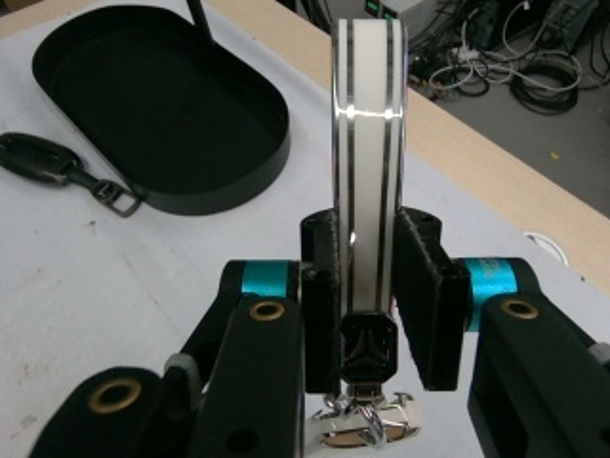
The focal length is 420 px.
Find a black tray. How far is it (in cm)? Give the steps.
Position in the image: (176, 109)
Endpoints: (106, 157), (225, 50)
Apparent span = sqrt((225 - 106)^2 + (157 - 50)^2) = 160 px
Actual span: about 15.3 cm
Distance from the camera = focal length * actual span / apparent span = 420 * 15.3 / 160 = 40.2 cm
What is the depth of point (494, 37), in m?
1.42
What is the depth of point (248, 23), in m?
0.50
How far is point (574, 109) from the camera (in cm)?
130.6
